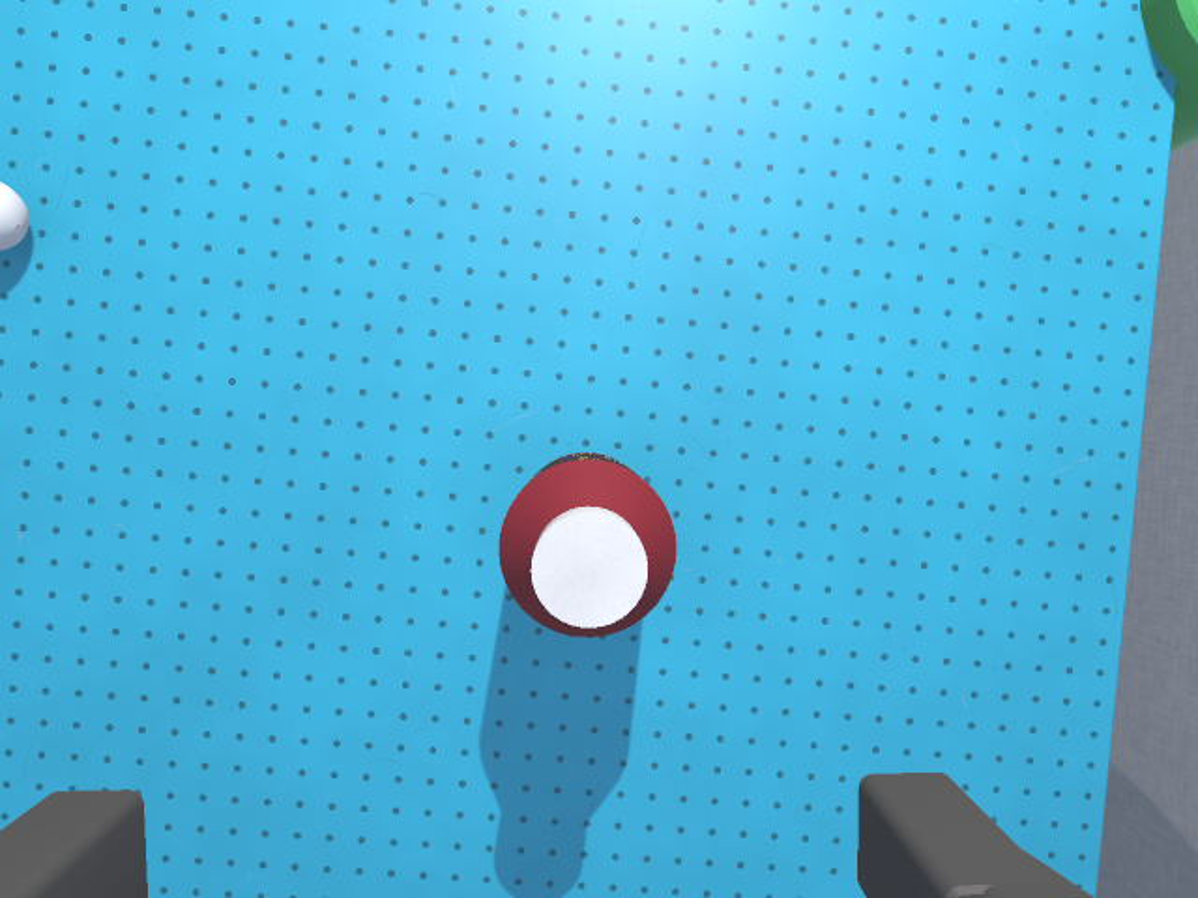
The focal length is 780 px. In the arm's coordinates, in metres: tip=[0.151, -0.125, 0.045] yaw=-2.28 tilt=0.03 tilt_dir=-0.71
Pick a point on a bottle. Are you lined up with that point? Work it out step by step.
Bottle: at (586, 547)
Where the gripper would land: (547, 607)
Error right in the image: about 0.010 m
Error up in the image: about 0.016 m
Image right, in the arm's axes = (cos(yaw), sin(yaw)) = (cos(-2.28), sin(-2.28)) = (-0.651, -0.759)
Image up, in the arm's axes = (-sin(yaw), cos(yaw)) = (0.759, -0.651)
Move = error right * image right + error up * image up = 0.010 * (-0.651, -0.759) + 0.016 * (0.759, -0.651) = (0.006, -0.018) m
Goal = tip + move = (0.151, -0.125) + (0.006, -0.018) = (0.157, -0.143) m
Length of the move = sqrt(0.006^2 + (-0.018)^2) = 0.019 m
Lined up (within 0.02 m)? 0.019 < 0.02, so yes
